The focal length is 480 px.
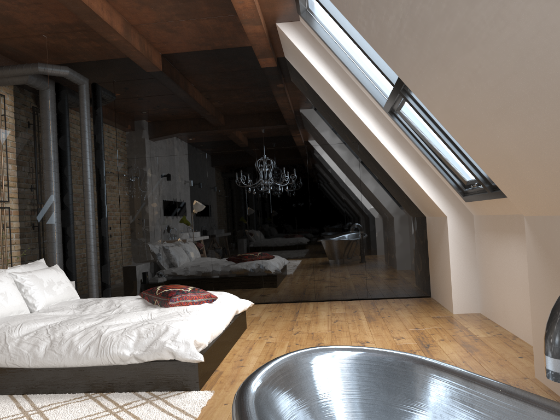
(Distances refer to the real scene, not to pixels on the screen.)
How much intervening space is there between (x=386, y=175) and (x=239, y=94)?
7.15ft

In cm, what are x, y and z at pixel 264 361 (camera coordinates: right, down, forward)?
(-11, 115, 366)

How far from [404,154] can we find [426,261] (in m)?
1.68

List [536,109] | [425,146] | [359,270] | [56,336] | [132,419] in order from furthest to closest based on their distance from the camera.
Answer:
[359,270]
[425,146]
[56,336]
[132,419]
[536,109]

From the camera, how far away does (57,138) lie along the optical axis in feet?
21.7

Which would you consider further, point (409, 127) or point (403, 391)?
point (409, 127)

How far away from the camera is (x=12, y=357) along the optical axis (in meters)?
3.19

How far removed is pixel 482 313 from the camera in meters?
4.89

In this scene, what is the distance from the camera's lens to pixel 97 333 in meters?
3.26

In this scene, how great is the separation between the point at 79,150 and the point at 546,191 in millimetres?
5822

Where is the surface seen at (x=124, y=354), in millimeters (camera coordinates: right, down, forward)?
(-993, 923, 3095)

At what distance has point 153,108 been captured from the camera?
6.47 meters

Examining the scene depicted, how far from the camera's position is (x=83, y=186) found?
20.7 feet

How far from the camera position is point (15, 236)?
491 cm

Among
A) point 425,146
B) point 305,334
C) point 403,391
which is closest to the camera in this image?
point 403,391

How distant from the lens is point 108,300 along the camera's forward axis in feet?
14.4

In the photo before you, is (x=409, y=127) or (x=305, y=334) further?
(x=409, y=127)

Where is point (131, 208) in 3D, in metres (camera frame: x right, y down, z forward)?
(-1.98, -0.03, 6.48)

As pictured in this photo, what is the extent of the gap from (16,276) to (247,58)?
383cm

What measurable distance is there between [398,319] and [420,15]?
335 cm

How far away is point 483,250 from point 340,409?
361 centimetres

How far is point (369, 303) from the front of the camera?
5.83 metres
